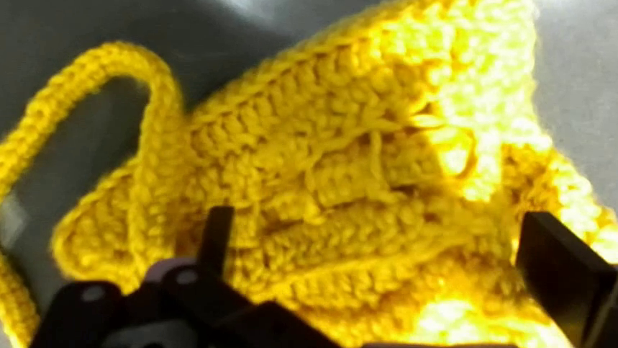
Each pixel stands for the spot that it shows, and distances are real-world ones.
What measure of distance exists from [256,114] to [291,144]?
0.048 feet

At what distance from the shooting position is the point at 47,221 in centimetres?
19.1

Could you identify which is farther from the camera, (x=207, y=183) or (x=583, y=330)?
(x=207, y=183)

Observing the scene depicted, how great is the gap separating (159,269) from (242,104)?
0.204 feet

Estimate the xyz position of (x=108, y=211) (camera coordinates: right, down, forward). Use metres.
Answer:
(-0.064, 0.012, 0.165)

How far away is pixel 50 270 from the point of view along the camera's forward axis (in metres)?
0.19

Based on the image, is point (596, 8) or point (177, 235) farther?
point (596, 8)

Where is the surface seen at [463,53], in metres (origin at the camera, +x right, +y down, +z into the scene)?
(0.046, -0.036, 0.159)

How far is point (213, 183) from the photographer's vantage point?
0.546 ft

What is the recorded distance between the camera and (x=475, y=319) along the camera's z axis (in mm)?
159

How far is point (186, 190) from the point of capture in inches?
6.52

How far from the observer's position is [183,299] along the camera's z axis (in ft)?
0.35

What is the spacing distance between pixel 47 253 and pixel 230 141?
8.7 cm

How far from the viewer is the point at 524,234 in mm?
160

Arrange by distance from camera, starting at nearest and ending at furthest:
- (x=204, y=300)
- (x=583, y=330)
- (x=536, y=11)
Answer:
(x=204, y=300) < (x=583, y=330) < (x=536, y=11)

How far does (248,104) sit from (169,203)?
0.04m

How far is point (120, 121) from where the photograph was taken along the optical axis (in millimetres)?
189

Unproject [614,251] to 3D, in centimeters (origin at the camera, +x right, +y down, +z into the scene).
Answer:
(9.5, 2.4, 17.0)

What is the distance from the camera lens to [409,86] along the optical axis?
0.516 feet

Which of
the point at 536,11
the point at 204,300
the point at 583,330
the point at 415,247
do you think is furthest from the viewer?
the point at 536,11

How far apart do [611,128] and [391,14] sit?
0.365ft

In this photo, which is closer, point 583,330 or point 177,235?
point 583,330

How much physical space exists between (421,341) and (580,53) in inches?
4.98
